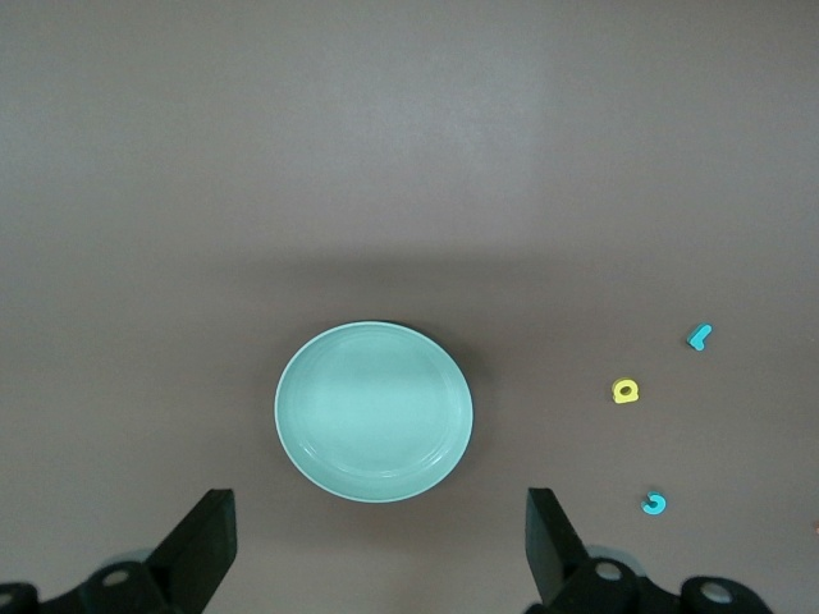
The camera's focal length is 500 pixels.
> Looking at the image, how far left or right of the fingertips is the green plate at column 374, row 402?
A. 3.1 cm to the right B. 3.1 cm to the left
B.
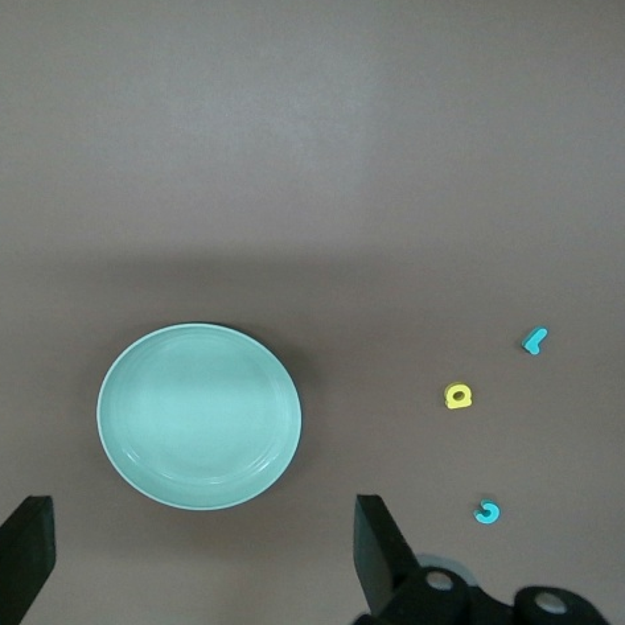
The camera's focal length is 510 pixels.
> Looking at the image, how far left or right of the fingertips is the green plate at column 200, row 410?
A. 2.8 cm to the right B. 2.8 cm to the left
B.
